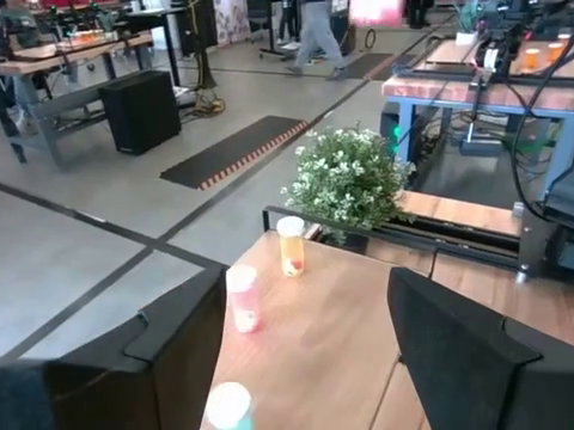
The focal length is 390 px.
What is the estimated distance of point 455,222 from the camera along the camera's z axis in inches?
27.10

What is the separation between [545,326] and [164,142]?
334.5 centimetres

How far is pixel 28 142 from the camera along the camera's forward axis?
317.1cm

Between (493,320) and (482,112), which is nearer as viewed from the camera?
(493,320)

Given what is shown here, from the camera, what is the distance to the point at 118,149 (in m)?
3.33

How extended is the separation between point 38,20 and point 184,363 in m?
3.92

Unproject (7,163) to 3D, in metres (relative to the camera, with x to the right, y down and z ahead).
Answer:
(-2.395, -0.447, 3.248)

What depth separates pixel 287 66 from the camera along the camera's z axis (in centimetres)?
529.1

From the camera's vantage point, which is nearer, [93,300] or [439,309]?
[439,309]

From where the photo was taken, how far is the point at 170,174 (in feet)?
9.39

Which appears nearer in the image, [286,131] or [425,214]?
[425,214]

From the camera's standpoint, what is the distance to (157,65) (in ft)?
14.29

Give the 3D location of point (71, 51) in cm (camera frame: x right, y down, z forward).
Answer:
(-167.5, -126.7, 295.6)

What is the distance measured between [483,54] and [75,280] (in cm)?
204.2

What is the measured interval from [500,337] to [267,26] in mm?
6777

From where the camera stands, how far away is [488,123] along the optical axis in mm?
2398

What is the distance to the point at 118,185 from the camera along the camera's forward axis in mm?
2770

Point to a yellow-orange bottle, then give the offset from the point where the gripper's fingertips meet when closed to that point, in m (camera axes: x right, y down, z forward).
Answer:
[289, 246], offset (-0.005, 0.012, 0.287)
